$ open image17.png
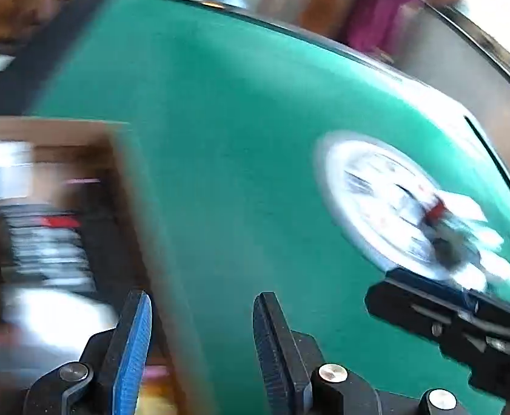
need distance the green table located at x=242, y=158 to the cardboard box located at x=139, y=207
149 millimetres
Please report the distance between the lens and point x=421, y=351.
288 millimetres
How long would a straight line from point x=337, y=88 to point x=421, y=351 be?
414 millimetres
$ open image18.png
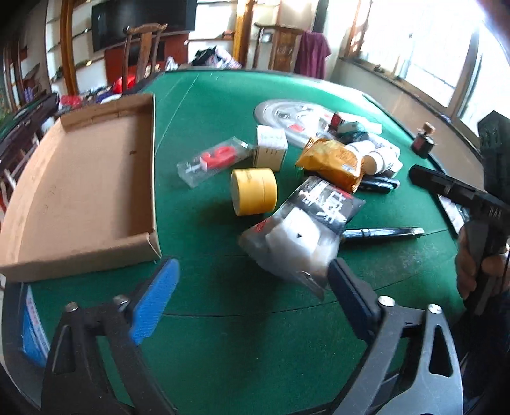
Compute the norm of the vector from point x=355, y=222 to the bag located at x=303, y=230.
109 millimetres
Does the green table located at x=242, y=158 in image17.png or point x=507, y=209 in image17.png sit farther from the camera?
Point x=507, y=209 in image17.png
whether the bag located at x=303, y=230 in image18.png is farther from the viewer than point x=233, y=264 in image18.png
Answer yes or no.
No
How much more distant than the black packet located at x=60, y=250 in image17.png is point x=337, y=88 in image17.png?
391 millimetres
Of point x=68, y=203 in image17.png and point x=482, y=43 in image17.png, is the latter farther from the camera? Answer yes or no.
Yes
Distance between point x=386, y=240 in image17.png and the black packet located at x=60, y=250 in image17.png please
300 millimetres
